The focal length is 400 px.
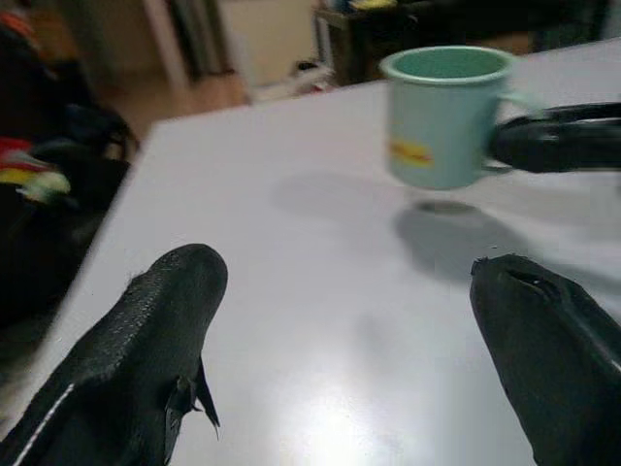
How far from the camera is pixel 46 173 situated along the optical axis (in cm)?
93.1

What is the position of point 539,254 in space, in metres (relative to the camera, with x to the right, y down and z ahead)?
(0.171, 0.016, 0.300)

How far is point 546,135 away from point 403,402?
172mm

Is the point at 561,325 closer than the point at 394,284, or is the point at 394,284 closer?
the point at 561,325

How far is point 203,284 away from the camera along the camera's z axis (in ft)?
0.288

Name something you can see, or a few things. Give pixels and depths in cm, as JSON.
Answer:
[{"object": "mug", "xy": [445, 116], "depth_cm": 25.3}]

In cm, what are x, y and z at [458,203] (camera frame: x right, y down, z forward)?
(13.3, -2.8, 36.3)

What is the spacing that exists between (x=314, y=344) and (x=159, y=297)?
0.194 metres

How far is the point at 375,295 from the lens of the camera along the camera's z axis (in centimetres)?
28.5

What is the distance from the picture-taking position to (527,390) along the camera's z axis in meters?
0.076

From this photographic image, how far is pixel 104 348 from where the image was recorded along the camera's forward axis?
61 mm

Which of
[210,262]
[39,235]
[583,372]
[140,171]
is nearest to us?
[583,372]

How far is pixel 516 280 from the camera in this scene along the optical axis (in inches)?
3.18

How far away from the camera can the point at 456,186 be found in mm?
282

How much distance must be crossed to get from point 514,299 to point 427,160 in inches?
8.15

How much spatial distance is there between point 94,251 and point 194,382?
0.318 metres

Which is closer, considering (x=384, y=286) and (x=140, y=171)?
(x=384, y=286)

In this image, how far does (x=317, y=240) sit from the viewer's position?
34.2cm
